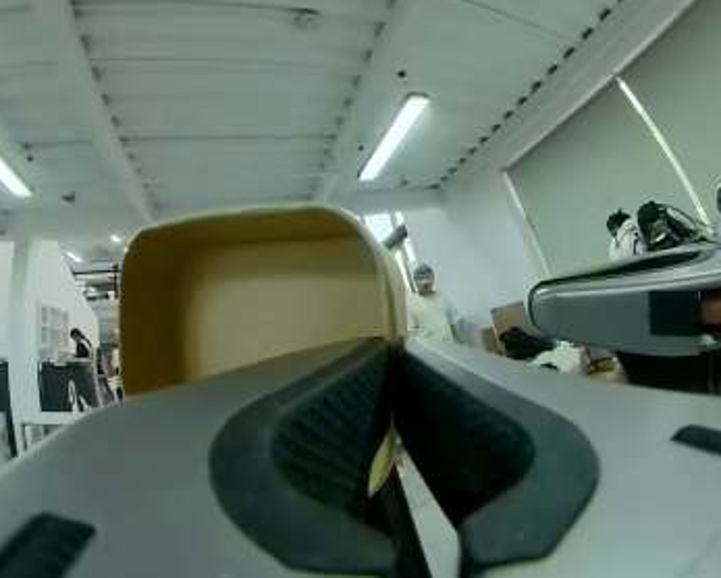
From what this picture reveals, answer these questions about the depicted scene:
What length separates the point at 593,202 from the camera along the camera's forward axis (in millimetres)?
2708

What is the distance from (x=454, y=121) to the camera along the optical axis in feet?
9.44

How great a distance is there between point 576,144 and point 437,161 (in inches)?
67.97

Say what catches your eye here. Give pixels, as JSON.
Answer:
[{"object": "container", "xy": [254, 294]}]

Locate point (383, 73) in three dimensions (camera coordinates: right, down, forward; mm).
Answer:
(143, -1504, 1855)

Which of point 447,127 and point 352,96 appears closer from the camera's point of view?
point 352,96

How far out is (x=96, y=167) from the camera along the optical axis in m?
2.29

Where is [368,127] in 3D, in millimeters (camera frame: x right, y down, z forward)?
(61, -1510, 2693)

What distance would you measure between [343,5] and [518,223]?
10.397 feet

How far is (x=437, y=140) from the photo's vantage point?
3.19m

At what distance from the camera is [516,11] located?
4.940 feet

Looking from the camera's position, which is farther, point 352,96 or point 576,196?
point 576,196

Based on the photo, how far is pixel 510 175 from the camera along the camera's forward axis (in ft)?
11.44

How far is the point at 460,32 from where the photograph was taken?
1.68m

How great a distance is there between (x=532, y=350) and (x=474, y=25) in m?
3.44

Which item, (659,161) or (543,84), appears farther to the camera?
(543,84)

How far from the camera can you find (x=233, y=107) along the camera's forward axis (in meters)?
2.04

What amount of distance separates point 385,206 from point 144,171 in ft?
9.86
